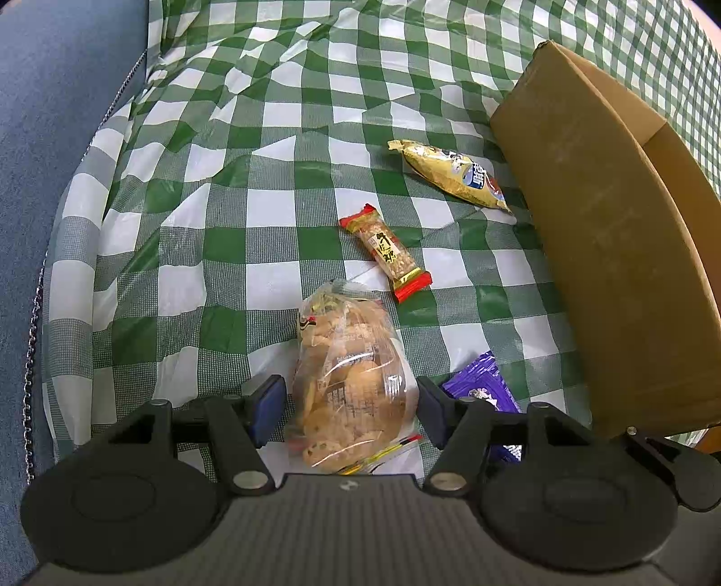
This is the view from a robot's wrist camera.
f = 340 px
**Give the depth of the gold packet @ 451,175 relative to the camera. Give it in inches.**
Approx. 9.6 inches

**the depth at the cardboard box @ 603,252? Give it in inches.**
Approx. 7.6 inches

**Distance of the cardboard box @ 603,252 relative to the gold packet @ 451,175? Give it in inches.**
Approx. 5.3 inches

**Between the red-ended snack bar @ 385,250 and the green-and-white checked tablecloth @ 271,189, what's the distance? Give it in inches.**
Approx. 3.6 inches

